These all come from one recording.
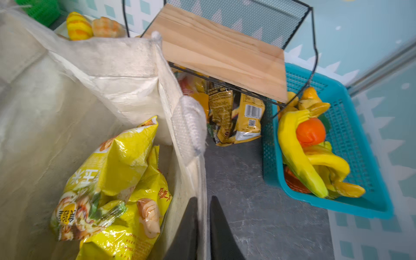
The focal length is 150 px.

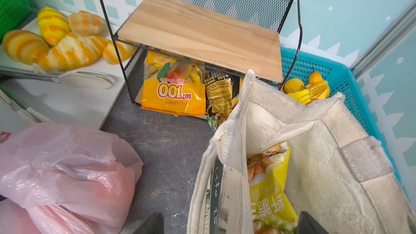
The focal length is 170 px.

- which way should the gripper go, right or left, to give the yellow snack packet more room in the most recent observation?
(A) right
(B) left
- B
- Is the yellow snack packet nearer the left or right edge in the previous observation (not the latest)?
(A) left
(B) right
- A
